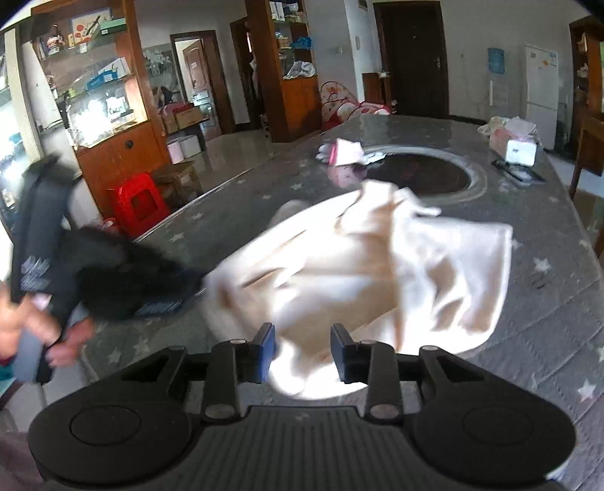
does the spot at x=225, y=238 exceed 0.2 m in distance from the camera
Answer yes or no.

Yes.

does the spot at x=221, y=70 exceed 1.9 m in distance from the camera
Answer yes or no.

Yes.

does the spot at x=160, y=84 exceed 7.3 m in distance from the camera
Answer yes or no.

No.

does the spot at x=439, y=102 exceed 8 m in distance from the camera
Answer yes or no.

No.

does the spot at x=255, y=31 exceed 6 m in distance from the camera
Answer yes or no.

No.

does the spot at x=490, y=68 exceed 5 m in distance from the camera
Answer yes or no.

No.

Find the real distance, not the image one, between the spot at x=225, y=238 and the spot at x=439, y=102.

4.53 m.

